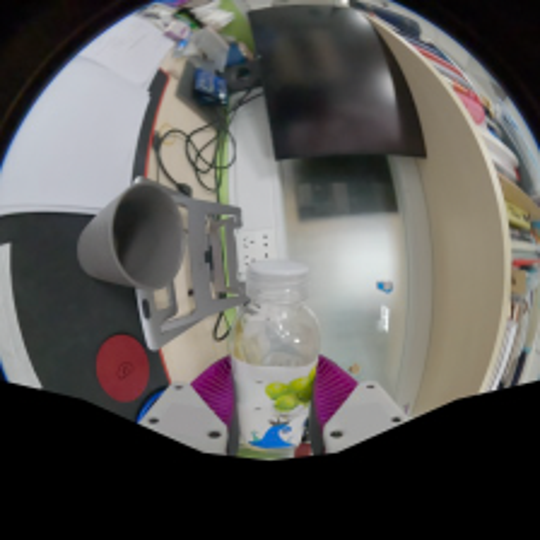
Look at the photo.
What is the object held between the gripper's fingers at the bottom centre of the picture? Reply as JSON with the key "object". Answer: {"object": "clear plastic bottle"}
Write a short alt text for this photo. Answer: A wide-angle view from a gripper over a cluttered desk, with cables, a dark screen and shelves in view.
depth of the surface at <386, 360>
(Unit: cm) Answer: Approx. 41.0 centimeters.
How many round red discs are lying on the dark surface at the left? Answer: There is one round red disc on the dark surface.
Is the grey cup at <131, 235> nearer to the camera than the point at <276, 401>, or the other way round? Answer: The point at <276, 401>.
